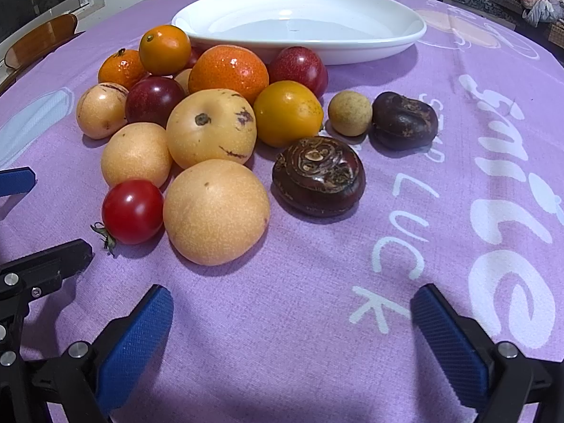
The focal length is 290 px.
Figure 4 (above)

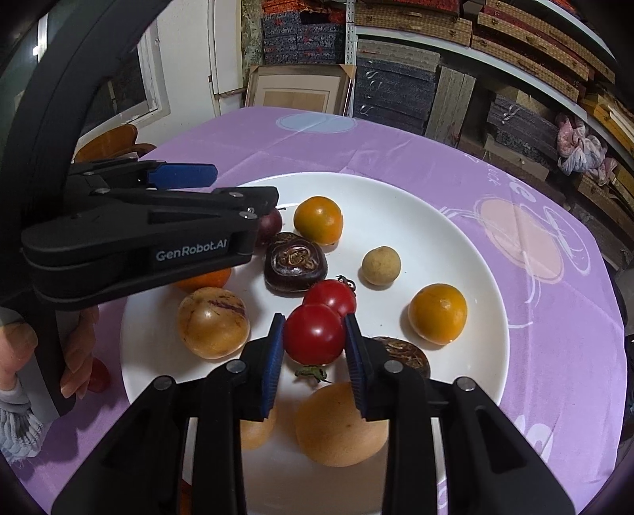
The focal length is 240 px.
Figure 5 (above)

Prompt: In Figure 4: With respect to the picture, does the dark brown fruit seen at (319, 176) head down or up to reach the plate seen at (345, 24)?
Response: up

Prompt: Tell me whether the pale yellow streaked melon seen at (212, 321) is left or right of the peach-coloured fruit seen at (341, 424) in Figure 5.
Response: left

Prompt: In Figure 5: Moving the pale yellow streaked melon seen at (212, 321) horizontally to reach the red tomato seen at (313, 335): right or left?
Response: right

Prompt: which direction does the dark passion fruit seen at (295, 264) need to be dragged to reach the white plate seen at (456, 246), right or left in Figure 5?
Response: right

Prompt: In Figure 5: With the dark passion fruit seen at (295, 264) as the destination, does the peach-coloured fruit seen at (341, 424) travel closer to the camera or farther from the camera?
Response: farther

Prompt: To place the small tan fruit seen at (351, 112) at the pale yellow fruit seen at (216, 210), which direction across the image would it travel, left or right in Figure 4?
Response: left

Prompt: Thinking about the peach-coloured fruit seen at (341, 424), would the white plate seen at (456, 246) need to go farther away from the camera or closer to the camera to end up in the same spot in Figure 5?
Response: closer

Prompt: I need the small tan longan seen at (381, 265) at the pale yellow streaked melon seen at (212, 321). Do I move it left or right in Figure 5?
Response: left

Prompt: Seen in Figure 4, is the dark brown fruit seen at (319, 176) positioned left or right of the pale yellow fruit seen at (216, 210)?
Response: right

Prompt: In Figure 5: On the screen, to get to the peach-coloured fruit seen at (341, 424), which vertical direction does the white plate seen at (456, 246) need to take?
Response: down

